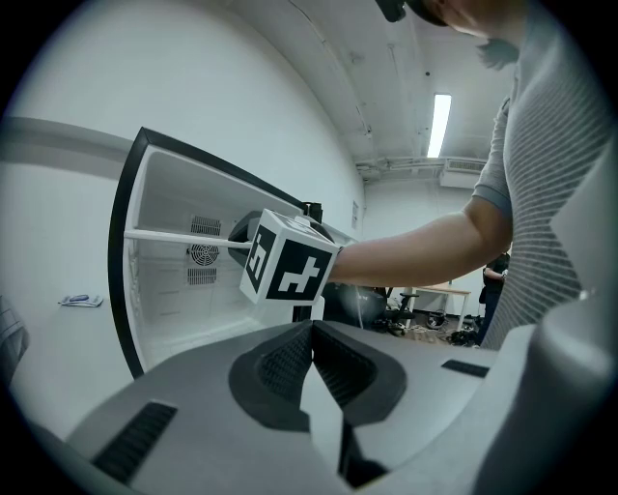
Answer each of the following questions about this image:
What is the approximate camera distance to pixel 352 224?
9.270ft

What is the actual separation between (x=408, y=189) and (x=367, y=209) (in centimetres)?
112.0

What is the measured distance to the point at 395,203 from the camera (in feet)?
10.098

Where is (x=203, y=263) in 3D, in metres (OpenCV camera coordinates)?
(-0.309, 0.044, 0.373)

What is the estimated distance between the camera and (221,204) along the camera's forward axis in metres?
0.363

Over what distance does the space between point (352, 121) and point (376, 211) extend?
6.860 feet

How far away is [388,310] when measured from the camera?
63.62 inches

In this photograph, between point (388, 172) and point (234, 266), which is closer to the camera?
point (234, 266)

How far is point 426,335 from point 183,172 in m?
2.896

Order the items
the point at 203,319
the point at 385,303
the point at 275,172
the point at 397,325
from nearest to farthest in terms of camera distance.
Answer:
the point at 203,319 → the point at 275,172 → the point at 385,303 → the point at 397,325

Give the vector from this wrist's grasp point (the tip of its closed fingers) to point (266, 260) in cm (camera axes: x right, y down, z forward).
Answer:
(-3.8, -4.4, -0.5)

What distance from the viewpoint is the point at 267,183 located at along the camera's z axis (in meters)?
0.304

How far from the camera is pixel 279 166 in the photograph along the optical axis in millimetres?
1133

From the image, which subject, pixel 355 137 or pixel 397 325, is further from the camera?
pixel 355 137

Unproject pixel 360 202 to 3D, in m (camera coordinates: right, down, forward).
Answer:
(1.211, -1.065, 3.188)

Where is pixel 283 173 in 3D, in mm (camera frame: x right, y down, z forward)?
(-218, -653, 1178)

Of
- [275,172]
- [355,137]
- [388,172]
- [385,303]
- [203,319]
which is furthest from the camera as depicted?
[388,172]

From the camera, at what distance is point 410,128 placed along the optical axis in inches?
67.90

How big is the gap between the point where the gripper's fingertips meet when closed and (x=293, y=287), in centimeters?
3.1

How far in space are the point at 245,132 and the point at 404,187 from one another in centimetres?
355.4

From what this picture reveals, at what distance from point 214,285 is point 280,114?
4.852 feet

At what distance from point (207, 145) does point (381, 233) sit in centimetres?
346.7

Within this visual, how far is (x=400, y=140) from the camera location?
6.751 feet

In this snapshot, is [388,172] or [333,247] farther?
[388,172]

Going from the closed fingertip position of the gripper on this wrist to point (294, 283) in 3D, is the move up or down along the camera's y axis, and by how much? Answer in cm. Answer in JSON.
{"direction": "up", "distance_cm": 2.4}

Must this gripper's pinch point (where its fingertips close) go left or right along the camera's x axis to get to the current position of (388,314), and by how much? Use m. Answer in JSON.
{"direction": "right", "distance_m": 0.993}

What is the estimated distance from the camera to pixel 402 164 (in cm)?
252.8
